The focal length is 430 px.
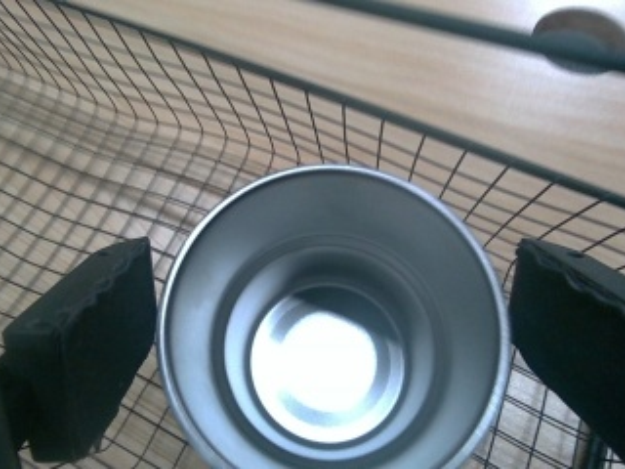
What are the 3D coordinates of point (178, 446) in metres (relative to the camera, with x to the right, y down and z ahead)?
(-0.052, 0.083, 0.163)

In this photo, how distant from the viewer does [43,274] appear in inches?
7.68

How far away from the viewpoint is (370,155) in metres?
0.21

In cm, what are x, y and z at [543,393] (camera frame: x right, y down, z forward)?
(8.9, 6.1, 16.6)

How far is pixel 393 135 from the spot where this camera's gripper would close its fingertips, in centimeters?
12.4

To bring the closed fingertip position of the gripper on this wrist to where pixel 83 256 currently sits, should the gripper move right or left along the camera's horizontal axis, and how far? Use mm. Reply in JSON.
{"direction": "left", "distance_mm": 114}

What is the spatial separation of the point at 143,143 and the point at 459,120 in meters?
0.17

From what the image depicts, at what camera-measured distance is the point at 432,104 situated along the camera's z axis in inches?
8.85

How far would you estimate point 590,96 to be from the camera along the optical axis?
0.22m

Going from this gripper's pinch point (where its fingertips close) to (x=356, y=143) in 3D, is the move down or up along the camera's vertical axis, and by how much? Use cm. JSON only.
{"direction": "up", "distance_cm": 5.2}

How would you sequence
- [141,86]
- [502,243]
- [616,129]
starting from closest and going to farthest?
[502,243] < [616,129] < [141,86]

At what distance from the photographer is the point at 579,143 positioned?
212mm

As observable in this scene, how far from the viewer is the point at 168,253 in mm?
196

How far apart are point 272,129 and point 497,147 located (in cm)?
11.3

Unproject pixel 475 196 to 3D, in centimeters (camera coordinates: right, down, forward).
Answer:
(7.6, -1.8, 20.2)

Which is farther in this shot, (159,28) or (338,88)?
(159,28)

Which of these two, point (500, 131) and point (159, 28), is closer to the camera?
point (500, 131)

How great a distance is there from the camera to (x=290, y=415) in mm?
108

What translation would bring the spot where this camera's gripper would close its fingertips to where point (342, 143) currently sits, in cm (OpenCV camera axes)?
(1.1, -5.2, 10.3)

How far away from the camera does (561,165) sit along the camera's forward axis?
20.7 cm

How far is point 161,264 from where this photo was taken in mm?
195

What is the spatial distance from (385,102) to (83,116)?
0.550 feet

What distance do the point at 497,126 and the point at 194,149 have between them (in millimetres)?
155

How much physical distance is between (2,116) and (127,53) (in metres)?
0.08

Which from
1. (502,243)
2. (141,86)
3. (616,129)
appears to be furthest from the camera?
(141,86)

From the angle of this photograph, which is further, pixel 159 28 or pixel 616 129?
pixel 159 28

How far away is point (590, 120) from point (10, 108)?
31.5cm
